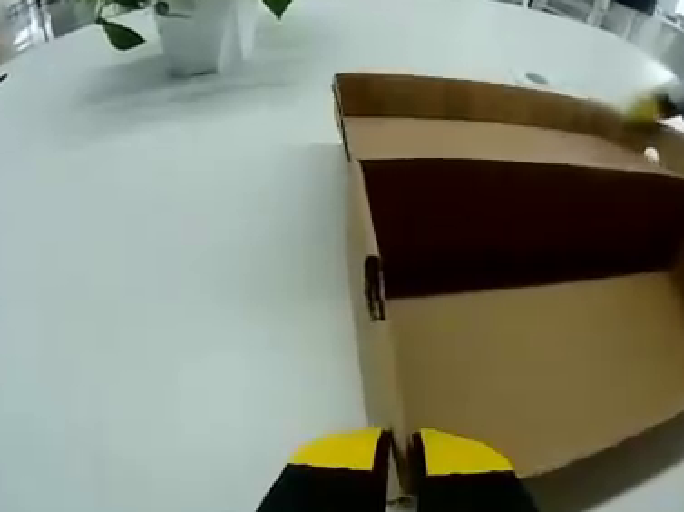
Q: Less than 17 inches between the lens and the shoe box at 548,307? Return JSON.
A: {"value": true}
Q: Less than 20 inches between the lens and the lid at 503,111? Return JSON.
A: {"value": true}
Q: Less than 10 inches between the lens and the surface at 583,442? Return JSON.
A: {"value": true}
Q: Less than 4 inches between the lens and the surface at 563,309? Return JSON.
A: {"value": false}
